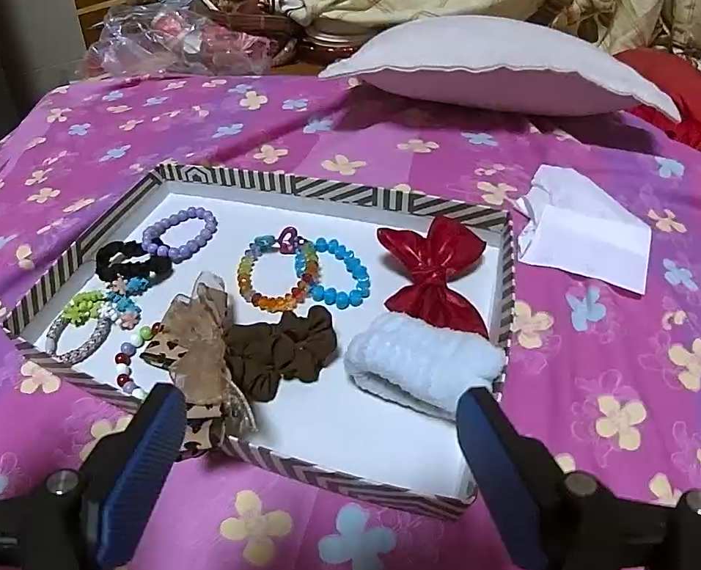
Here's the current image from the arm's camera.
> So how much further back is the pale pillow at 492,80 than point 404,403, then in cm? Tell me briefly.
About 18.9 cm further away.
> ok so point 204,262 and point 623,15, which one is further away from the camera in this shot
Tell me briefly.
Point 623,15, by depth.
> distance camera the tray at 331,197
(in cm) Answer in a sentence.
It's roughly 37.1 cm from the lens.
